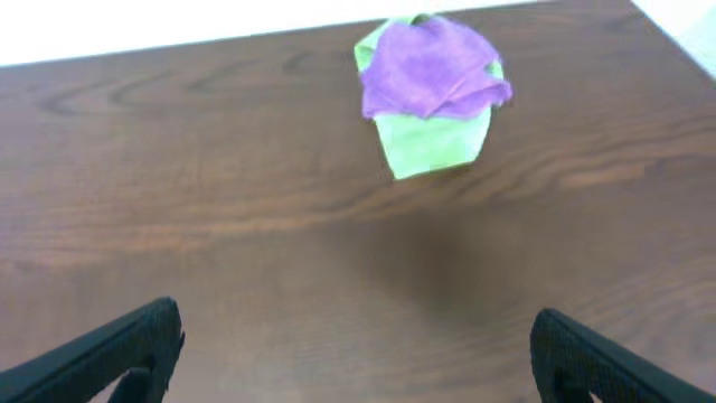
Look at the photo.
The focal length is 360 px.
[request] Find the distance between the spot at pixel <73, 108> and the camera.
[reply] 19.1 in
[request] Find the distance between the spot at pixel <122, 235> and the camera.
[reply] 14.9 in
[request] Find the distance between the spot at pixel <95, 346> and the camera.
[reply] 2.6 in
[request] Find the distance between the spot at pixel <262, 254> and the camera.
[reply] 14.3 in
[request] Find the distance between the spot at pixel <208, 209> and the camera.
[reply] 15.5 in
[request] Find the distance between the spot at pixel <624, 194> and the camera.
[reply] 15.2 in
